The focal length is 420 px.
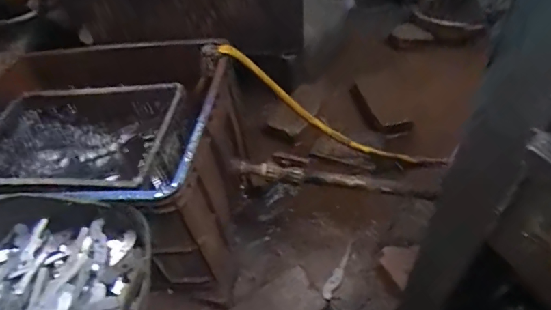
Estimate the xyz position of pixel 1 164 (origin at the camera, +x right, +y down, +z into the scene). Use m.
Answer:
(-0.686, 0.023, 1.057)

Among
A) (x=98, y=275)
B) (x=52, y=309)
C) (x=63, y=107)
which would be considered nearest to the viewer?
(x=52, y=309)

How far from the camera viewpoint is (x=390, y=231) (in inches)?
44.37

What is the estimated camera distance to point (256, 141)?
53.45 inches

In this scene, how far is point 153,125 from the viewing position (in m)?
1.073

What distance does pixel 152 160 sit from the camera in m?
0.889

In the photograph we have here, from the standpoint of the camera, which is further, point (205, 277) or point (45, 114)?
point (45, 114)

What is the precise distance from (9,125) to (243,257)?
2.564 feet

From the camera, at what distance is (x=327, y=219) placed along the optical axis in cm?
121.0

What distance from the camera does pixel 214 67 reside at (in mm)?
1056

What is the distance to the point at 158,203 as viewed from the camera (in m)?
0.731

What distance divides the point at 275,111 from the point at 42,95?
0.669m

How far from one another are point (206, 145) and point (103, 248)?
28.3 centimetres

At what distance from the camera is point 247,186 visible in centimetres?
118.5

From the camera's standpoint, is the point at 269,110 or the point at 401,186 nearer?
the point at 401,186

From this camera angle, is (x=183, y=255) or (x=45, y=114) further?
(x=45, y=114)

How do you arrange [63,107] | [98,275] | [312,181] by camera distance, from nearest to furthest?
[98,275]
[312,181]
[63,107]

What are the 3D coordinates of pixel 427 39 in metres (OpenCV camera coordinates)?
(0.640, -0.487, 1.778)

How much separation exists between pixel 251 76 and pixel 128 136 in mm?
367

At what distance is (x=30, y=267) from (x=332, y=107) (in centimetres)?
104.6

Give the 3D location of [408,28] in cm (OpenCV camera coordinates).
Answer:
(54.7, -52.2, 174.0)

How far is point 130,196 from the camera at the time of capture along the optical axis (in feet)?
2.386

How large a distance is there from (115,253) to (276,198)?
21.86 inches
